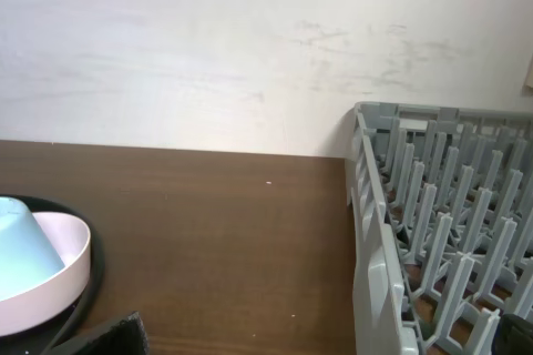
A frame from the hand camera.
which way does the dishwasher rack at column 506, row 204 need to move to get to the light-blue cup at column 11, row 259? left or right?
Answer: left
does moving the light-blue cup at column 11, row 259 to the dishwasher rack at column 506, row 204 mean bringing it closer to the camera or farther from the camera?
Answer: farther
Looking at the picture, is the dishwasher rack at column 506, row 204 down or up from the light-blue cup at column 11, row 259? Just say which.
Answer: up
